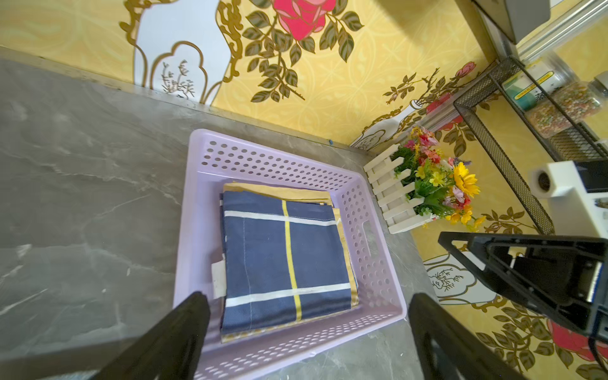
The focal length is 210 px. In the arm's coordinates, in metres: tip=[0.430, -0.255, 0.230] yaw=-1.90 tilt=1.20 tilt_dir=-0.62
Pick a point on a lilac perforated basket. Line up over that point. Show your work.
Lilac perforated basket: at (224, 159)
Going straight down, the gripper lands at: (190, 332)
Gap right in the image ≈ -0.021 m (measured in the arm's xy plane; from this camera angle, the point appears right of the landing spot)
Gap up in the image ≈ 0.210 m
Image right, in the arm's axes = (cos(yaw), sin(yaw)) = (cos(-1.90), sin(-1.90)) = (-0.323, -0.946)
Image up, in the arm's axes = (-sin(yaw), cos(yaw)) = (0.946, -0.323)
Move = gap right × image right + gap up × image up = -0.021 × (-0.323, -0.946) + 0.210 × (0.946, -0.323) = (0.205, -0.048) m
New position = tip + move = (0.430, -0.255) + (0.205, -0.048) = (0.635, -0.303) m
Distance to move = √(0.205² + (-0.048)²) = 0.211 m
Lined up to begin with (within 0.02 m)? 0.211 ≥ 0.02, so no
